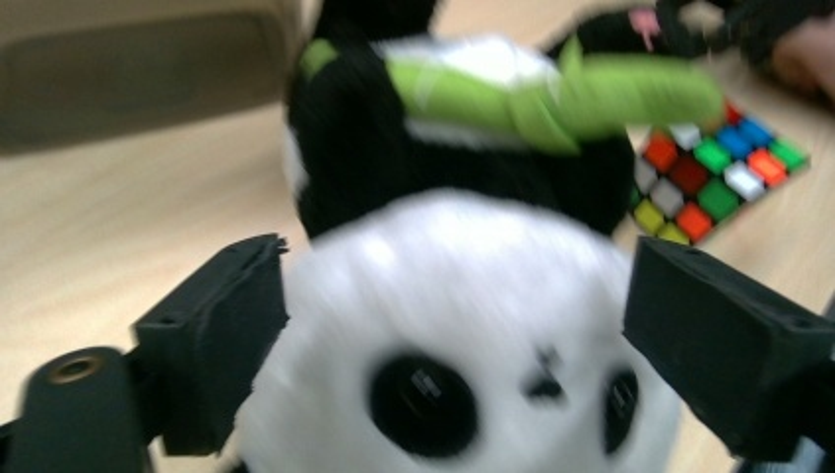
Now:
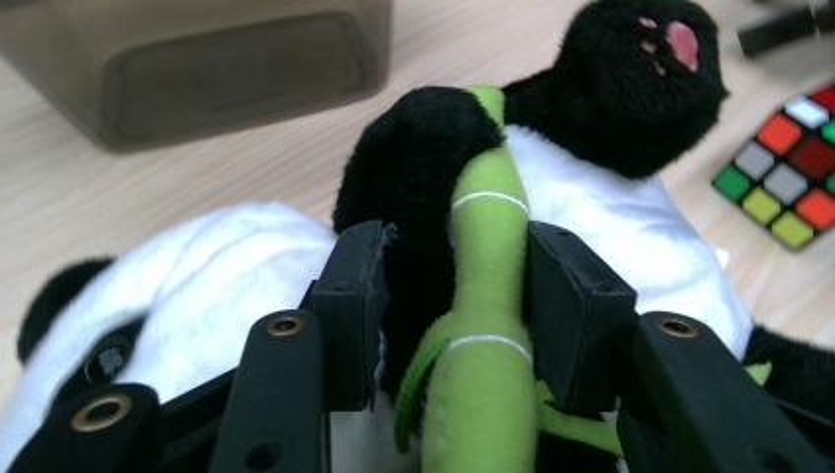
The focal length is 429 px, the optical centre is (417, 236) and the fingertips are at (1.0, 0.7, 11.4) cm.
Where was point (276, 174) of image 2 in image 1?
[177, 180]
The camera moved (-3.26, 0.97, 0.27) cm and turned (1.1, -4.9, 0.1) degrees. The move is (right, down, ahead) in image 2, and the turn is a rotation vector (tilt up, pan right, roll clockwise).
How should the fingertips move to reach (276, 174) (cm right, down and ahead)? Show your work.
Match in image 1: (177, 180)
Lens distortion: small
Corrected for the turn = (177, 180) rotated by (-1.1, 4.9, -0.1) degrees = (223, 191)
Shift in x = 223 − 276 = -53 px
Pixels from centre = 223 − 417 = -194 px
Depth = (focal length × move right − pixels from centre × move ahead) / shift = (429 × (-3.26) − (-194) × 0.27) / (-53) = (-1398.54 − (-52.38)) / (-53) = -1346.16 / (-53) = 25.4 cm
Right of the camera = (x − centre x) × depth / focal length = (276 − 417) × 25.4 / 429 = -8.3 cm
Down from the camera = (y − centre y) × depth / focal length = (174 − 236) × 25.4 / 429 = -3.7 cm
Offset = (right, down, depth) − fingertips = (-8.3, -3.7, 25.4) − (1.0, 0.7, 11.4) = (-9.3, -4.4, 14.0) cm
Between the fingers? no
